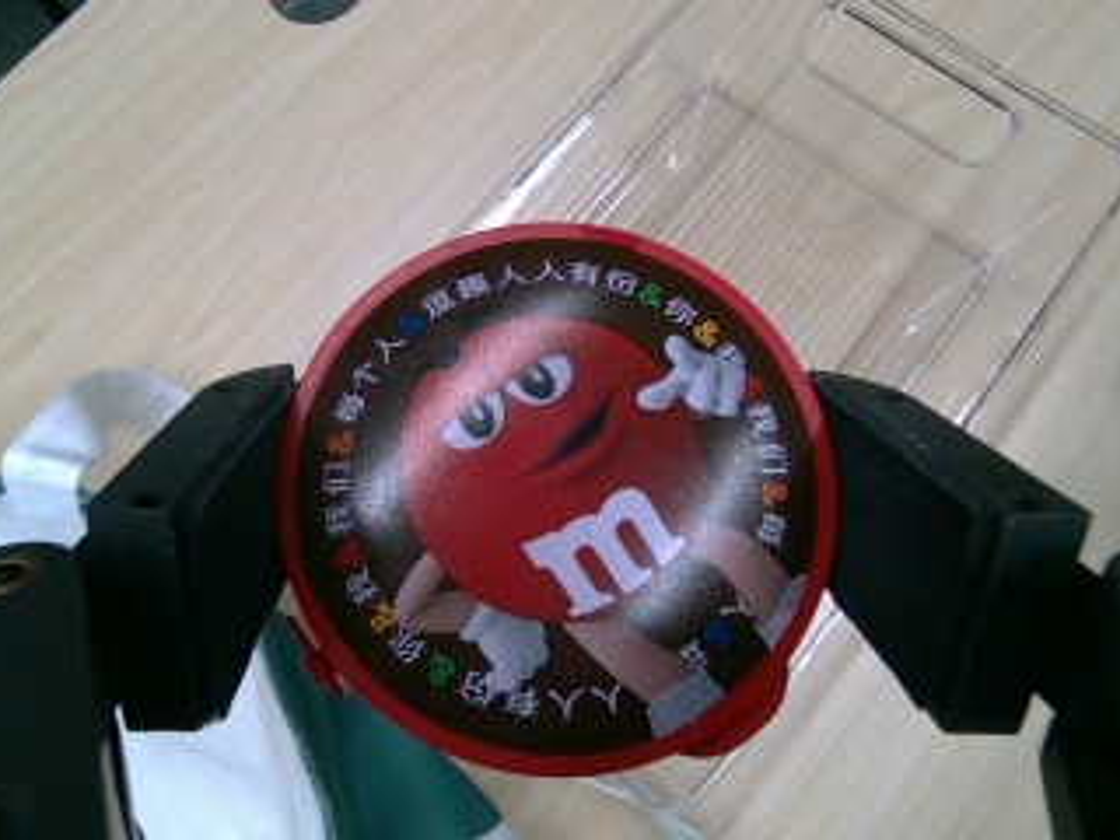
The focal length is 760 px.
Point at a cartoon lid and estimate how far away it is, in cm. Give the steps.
Pixel: (561, 484)
Opposite edges: (281, 498), (834, 498)
Span in the image = 834 − 281 = 553 px
Actual span ≈ 6.0 cm
Depth = focal length × actual span ÷ span in the image = 760 × 6.0 ÷ 553 = 8.2 cm
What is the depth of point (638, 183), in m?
0.336
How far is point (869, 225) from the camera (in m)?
0.326
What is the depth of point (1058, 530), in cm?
6.6
